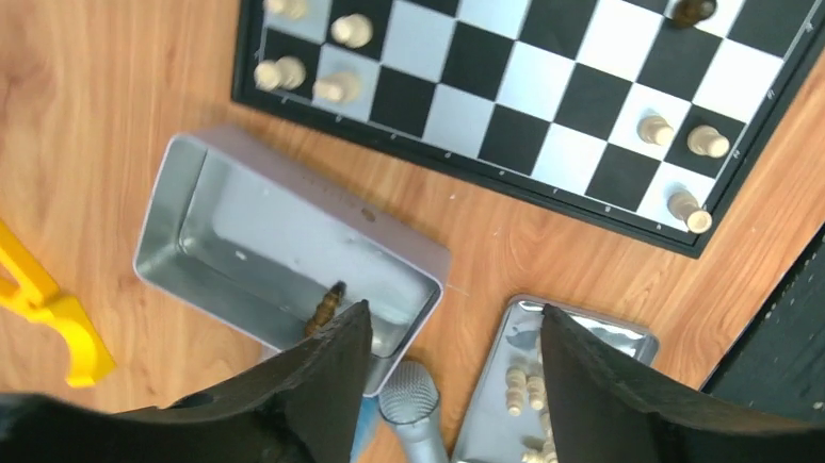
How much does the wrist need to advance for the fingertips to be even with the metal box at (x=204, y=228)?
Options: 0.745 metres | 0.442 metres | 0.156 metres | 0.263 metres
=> 0.156 metres
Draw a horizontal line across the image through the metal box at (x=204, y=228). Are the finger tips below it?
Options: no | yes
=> yes
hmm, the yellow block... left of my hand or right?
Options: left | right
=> left
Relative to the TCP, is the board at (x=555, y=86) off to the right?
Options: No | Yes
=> Yes
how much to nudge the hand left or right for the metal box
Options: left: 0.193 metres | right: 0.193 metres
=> left: 0.193 metres
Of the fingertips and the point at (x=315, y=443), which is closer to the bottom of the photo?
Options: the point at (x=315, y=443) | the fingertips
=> the point at (x=315, y=443)
